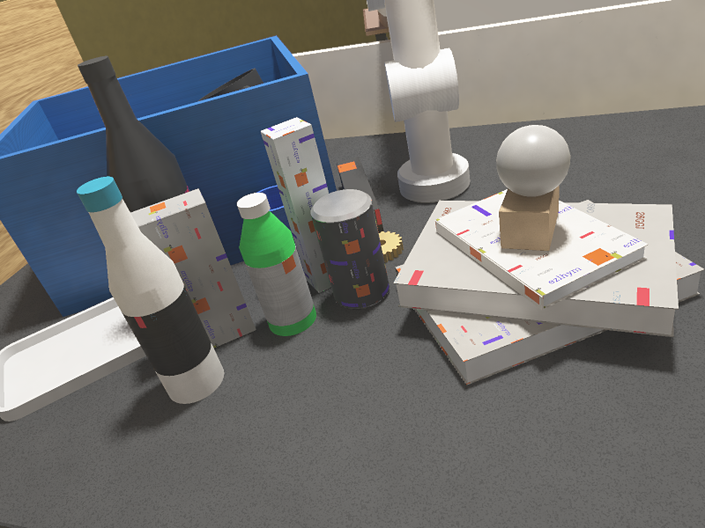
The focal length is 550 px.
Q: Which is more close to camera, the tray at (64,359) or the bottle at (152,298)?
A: the bottle
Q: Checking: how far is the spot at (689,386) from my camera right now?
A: 44 cm
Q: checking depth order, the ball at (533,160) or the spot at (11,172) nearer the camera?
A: the ball at (533,160)
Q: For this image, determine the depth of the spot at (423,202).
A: 78 cm
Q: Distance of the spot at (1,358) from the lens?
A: 66 cm
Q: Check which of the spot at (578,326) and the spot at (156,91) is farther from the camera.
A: the spot at (156,91)
